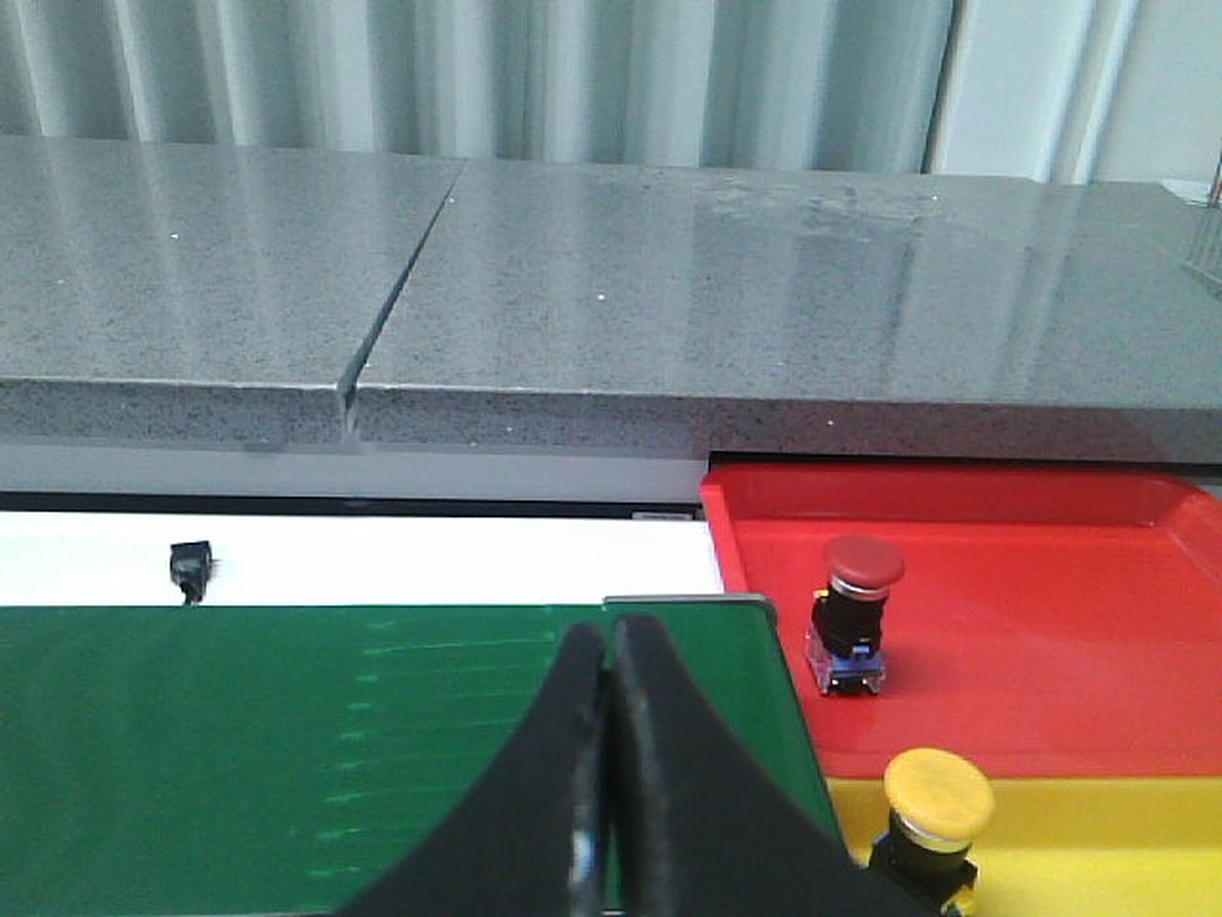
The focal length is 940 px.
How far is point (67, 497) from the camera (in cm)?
59.8
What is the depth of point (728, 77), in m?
1.106
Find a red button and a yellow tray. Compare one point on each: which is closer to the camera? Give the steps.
Red button: pixel (863, 562), depth ≈ 45.2 cm
Yellow tray: pixel (1083, 849), depth ≈ 40.2 cm
Comparison: 40.2 < 45.2
Closer to the camera: yellow tray
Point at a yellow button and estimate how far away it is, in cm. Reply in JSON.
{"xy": [940, 793], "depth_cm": 33.3}
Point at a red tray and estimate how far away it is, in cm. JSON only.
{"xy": [1054, 619], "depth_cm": 53.6}
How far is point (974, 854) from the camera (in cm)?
40.0
